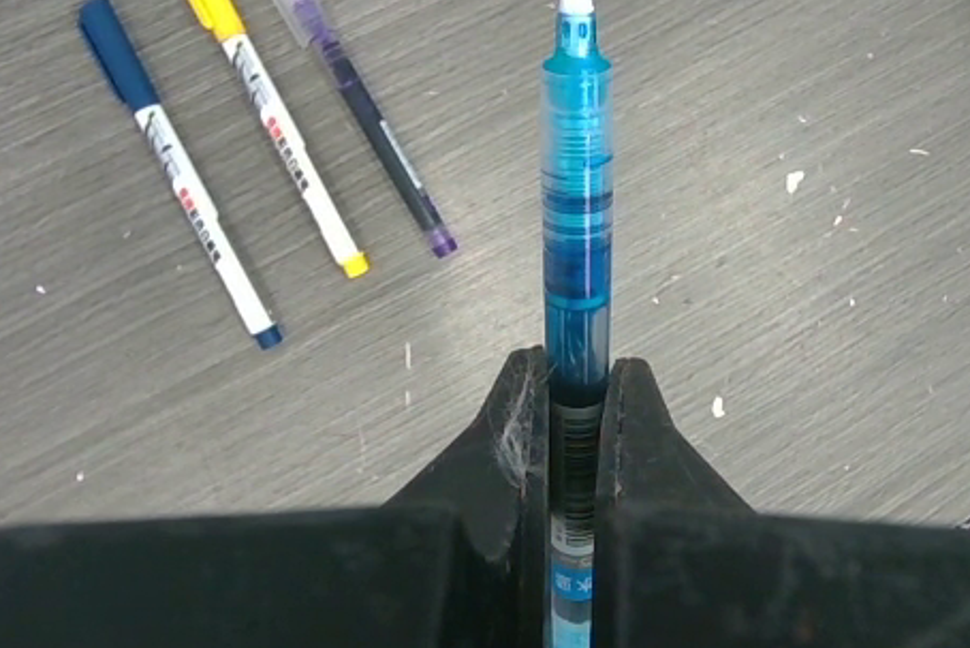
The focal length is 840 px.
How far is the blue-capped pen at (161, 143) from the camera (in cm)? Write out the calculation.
True span ~ 14.1 cm
Opposite edges: (87, 1), (269, 348)
Span in pixels = sqrt((269 - 87)**2 + (348 - 1)**2) = 392 px
Depth = focal length * true span / span in pixels = 840 * 14.1 / 392 = 30.2 cm
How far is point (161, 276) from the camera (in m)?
0.318
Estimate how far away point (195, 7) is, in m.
0.305
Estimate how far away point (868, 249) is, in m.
0.385
